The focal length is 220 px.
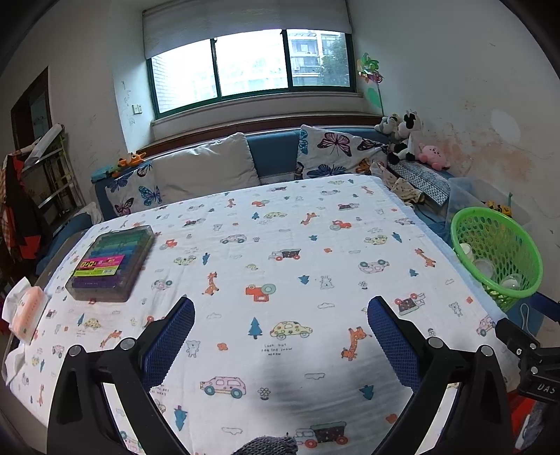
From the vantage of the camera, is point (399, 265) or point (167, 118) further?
point (167, 118)

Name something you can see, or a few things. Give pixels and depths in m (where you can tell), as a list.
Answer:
- pink tissue pack (26,311)
- cartoon-print tablecloth (280,245): 0.400 m

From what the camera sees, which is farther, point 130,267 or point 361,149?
point 361,149

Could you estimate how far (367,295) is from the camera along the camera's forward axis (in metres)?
0.285

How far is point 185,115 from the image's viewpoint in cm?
161.2

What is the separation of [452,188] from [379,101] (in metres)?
1.055

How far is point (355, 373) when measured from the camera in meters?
0.196

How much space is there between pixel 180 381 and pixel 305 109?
6.822ft

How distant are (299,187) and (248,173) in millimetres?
682

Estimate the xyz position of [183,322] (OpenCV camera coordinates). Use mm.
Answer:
(-49, 43, 96)

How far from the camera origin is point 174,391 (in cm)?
18.8

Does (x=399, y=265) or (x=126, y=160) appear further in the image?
(x=126, y=160)

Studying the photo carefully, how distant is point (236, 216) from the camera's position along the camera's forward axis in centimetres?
50.3

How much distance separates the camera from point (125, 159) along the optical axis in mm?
1181

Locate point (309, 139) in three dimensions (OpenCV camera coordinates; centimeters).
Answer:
(17.9, -59.1, 118.3)

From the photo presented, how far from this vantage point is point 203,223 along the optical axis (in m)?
0.498

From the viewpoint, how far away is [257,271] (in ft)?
1.152

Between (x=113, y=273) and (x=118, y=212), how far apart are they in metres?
1.172
